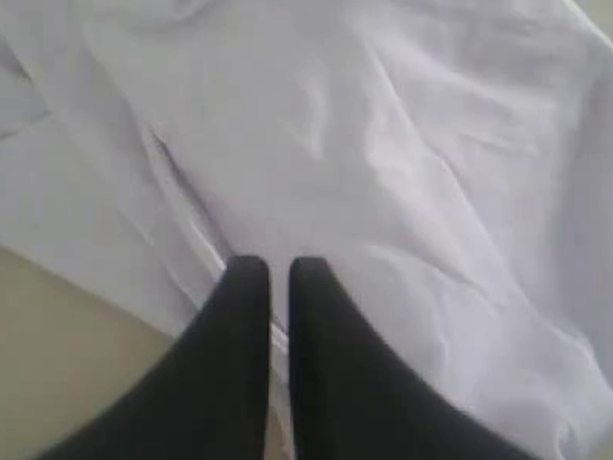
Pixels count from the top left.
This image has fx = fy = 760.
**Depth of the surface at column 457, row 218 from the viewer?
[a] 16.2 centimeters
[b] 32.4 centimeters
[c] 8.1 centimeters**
b

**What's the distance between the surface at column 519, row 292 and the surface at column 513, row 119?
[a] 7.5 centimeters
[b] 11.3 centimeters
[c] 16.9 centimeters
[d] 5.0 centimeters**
a

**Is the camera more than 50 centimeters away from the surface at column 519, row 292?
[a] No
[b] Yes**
a

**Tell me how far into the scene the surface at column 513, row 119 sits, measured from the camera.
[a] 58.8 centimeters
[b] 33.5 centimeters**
b

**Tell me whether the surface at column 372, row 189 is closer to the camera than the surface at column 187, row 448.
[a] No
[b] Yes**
a

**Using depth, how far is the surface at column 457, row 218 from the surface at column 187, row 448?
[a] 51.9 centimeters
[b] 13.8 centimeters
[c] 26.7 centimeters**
c

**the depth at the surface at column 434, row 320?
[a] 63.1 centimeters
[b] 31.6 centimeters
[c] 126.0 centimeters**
b

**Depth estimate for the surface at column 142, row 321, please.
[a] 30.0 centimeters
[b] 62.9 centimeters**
a

